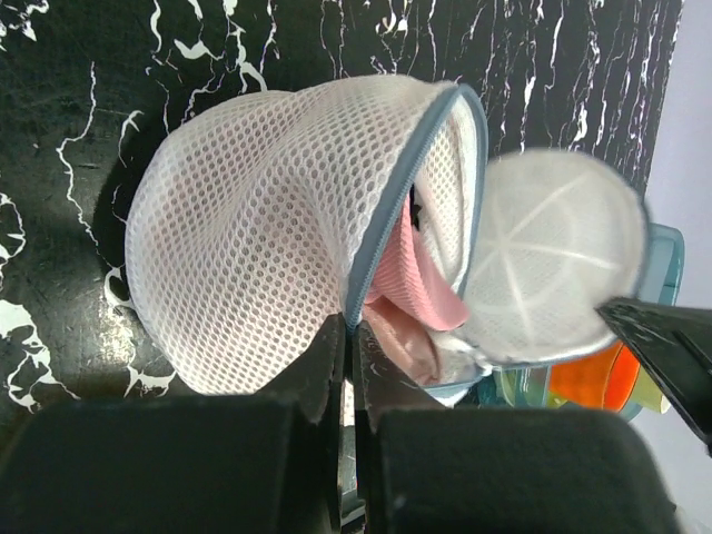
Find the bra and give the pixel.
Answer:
(414, 292)

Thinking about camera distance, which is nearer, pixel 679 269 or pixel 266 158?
pixel 266 158

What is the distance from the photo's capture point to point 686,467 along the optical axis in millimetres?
692

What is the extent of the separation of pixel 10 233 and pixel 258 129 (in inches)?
4.75

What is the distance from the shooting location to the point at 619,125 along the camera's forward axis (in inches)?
22.17

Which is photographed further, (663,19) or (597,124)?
(663,19)

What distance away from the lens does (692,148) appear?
65.8 centimetres

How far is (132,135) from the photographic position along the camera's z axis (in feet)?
0.68

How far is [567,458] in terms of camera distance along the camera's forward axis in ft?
0.11

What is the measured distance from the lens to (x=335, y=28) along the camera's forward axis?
0.27 m

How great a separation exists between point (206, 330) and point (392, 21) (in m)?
0.24

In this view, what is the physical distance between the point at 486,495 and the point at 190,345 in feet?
0.53

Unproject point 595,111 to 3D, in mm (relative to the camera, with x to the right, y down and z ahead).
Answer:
(285, -191, 514)

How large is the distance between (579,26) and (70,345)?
533 millimetres

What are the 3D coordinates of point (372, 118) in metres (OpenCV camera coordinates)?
(0.004, -0.047, 0.132)

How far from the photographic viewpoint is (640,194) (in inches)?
26.16

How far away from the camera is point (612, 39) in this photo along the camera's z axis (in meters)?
0.51

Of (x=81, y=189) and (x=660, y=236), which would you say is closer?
(x=81, y=189)
